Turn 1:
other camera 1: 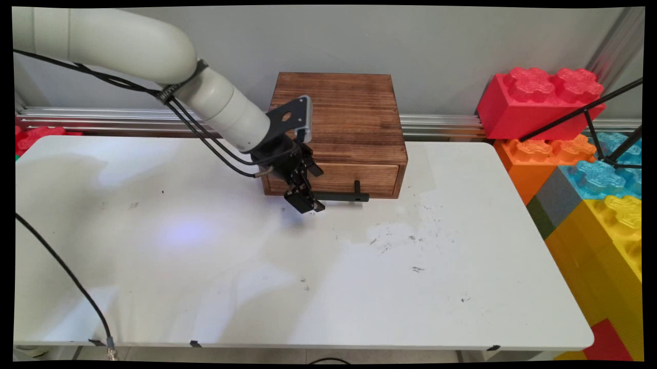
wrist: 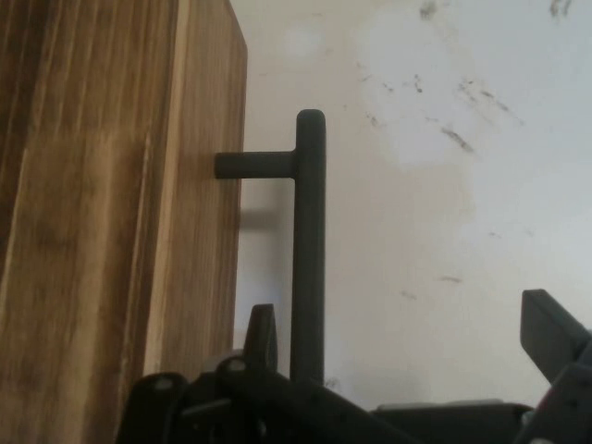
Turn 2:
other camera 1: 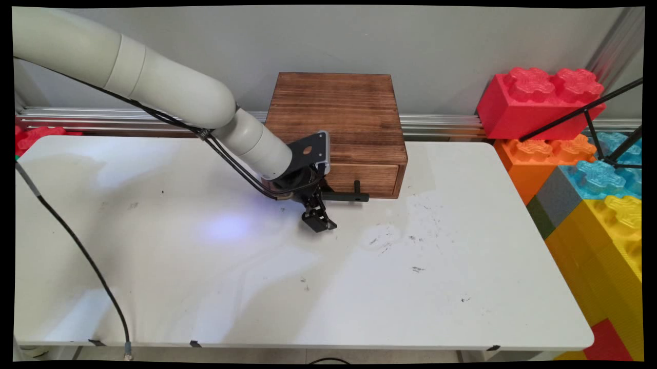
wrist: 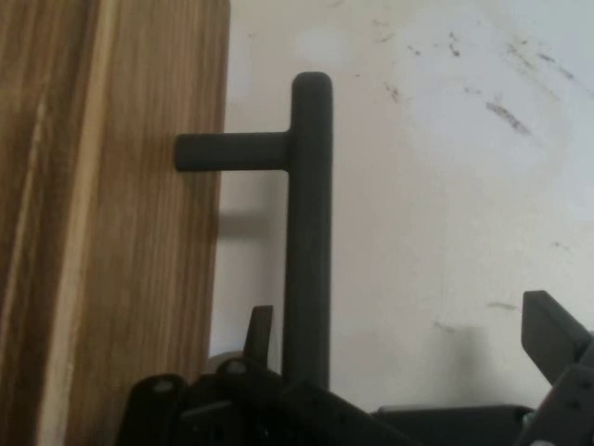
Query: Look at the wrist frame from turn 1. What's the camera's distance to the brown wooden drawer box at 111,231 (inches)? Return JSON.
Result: {"value_in": 8.0}
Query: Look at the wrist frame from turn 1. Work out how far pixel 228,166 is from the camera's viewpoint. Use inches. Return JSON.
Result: {"value_in": 10.9}
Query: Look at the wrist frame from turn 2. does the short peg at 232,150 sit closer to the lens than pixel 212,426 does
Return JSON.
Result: {"value": false}
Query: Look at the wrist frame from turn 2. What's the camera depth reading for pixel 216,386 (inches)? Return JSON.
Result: {"value_in": 4.9}
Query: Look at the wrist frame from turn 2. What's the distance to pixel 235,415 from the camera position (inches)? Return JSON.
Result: {"value_in": 4.7}
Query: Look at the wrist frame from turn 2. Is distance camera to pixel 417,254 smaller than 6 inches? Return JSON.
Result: {"value": false}
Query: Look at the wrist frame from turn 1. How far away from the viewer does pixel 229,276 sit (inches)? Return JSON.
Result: {"value_in": 12.2}
